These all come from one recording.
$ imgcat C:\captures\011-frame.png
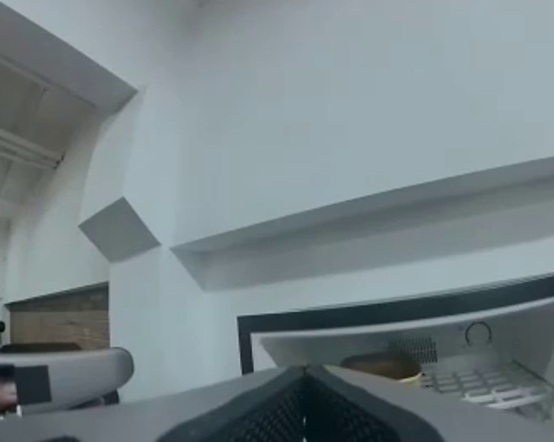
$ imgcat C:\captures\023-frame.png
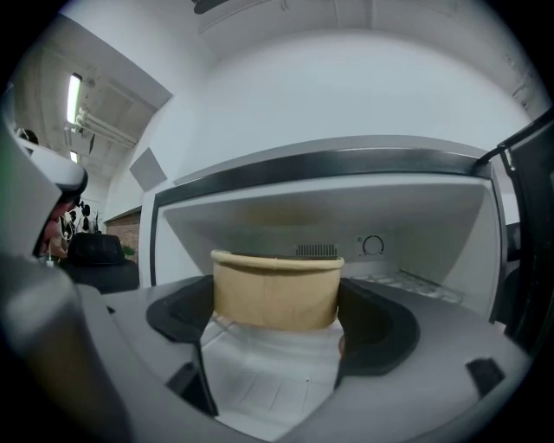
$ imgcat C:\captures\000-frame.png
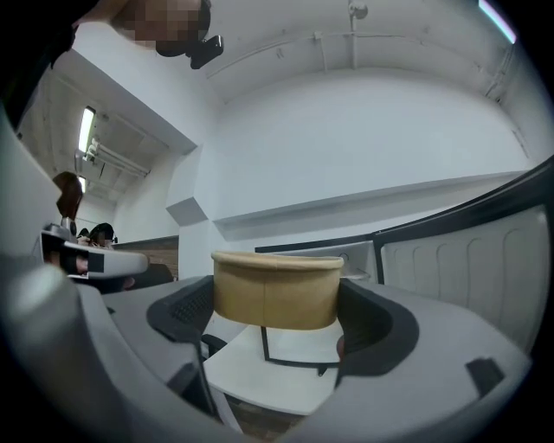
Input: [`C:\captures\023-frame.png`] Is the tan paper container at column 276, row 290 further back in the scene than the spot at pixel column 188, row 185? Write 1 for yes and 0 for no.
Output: 0
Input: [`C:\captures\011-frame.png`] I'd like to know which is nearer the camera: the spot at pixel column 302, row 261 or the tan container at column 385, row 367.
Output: tan container at column 385, row 367
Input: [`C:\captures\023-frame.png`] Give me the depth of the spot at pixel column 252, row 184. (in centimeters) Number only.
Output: 10.2
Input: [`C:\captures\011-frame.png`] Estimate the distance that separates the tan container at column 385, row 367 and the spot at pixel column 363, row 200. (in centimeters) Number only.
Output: 38.6
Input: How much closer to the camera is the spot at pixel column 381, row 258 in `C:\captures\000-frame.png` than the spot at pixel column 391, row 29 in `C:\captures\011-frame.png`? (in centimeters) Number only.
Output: 37.9
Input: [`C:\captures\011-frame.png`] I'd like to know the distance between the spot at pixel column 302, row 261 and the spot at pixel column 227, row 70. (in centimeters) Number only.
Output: 83.9
